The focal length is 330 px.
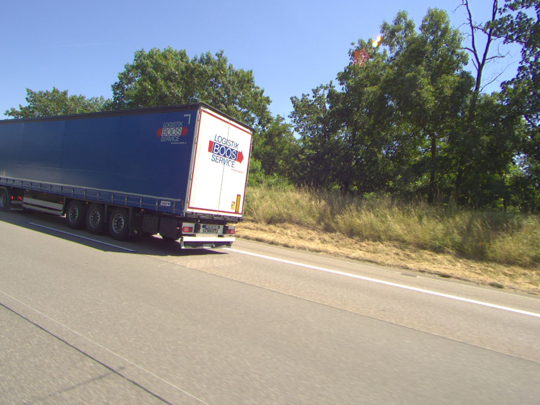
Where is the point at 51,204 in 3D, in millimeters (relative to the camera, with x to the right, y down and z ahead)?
(-8269, 86, 12658)

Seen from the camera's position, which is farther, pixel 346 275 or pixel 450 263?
pixel 450 263

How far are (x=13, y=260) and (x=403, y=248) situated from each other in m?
13.3

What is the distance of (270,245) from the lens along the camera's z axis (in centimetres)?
1519

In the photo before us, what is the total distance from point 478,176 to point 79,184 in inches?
877

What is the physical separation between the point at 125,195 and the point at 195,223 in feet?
8.89

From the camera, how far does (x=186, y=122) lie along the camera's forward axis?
9.19 m

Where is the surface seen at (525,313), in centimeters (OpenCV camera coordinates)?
(578, 242, 743)

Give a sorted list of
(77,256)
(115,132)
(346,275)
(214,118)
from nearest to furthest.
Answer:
(77,256) → (214,118) → (346,275) → (115,132)

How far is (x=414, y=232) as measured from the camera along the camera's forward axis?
1469 cm

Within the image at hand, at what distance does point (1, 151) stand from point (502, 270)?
21330 millimetres

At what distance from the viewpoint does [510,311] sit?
747 centimetres

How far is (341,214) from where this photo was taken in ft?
55.5

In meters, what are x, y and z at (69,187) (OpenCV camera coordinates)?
(-7.20, -0.52, 12.05)

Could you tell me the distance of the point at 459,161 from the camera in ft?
65.2

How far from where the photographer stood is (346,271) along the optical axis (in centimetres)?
1036

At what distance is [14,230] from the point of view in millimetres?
9914

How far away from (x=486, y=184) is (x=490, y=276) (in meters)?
10.2

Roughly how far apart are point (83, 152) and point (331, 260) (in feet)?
32.2

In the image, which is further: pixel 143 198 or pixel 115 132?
pixel 115 132

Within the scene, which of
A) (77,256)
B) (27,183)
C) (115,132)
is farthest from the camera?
(27,183)

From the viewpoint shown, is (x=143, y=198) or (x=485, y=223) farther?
(x=485, y=223)

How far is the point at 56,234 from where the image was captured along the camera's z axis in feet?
33.7
